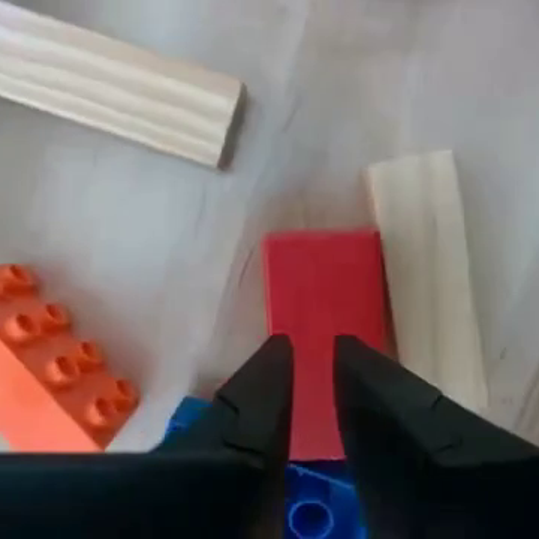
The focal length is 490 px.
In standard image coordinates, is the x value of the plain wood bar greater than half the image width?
Yes.
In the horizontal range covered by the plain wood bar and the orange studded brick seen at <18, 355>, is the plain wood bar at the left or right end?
Right.
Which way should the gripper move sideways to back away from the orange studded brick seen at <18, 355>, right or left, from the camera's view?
Right.
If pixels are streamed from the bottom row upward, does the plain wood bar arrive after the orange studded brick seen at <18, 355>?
Yes.
